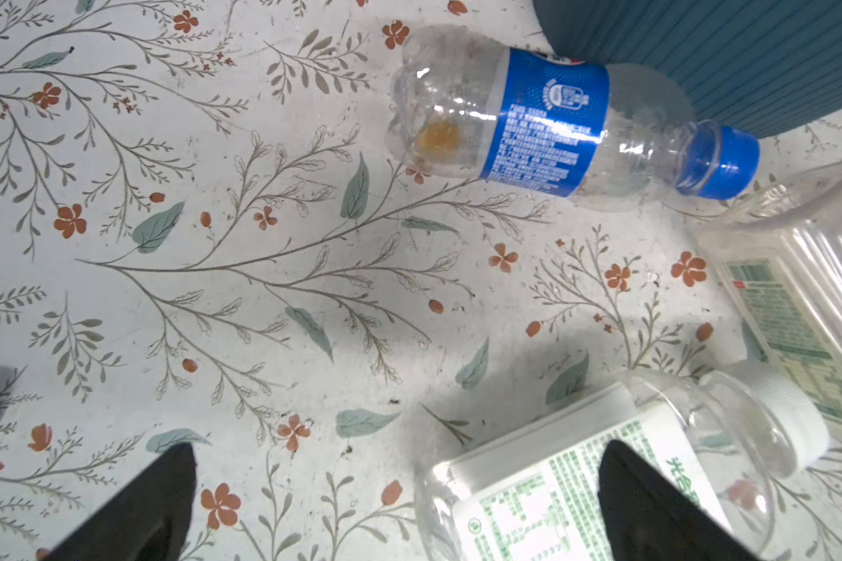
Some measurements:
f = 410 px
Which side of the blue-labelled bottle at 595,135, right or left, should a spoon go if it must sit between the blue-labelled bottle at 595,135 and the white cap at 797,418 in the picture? right
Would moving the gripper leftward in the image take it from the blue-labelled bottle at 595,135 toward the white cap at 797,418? no
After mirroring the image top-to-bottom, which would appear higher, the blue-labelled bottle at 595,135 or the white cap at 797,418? the white cap
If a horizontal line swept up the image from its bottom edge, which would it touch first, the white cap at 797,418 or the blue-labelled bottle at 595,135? the white cap
